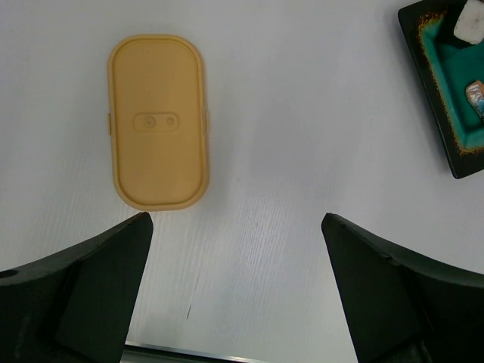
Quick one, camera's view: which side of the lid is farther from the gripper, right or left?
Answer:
left
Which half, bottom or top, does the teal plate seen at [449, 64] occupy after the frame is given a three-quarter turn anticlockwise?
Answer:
bottom
